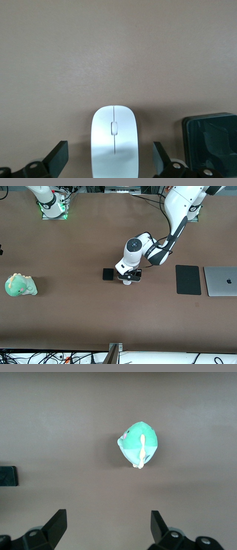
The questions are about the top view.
Question: What is the distance between the camera and the mouse at [114, 142]? Round it.
Answer: 17 cm

